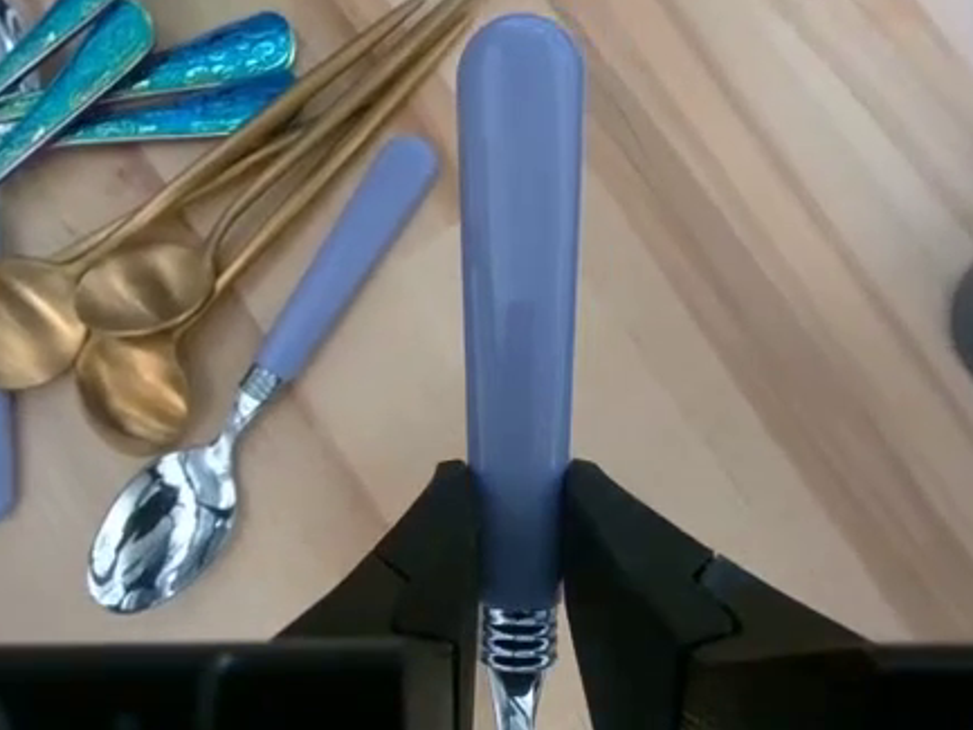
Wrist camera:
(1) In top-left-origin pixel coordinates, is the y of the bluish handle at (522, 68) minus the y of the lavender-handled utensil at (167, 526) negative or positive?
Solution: Negative.
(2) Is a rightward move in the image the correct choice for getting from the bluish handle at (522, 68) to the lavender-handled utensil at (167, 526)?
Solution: No.
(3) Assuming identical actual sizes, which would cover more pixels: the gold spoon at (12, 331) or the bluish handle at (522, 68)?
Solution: The bluish handle.
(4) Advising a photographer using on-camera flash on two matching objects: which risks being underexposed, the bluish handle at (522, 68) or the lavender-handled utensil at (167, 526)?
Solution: The lavender-handled utensil.
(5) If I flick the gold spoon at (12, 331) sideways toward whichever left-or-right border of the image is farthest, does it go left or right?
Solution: Right.
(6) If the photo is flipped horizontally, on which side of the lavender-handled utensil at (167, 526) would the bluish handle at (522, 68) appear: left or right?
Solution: Left.
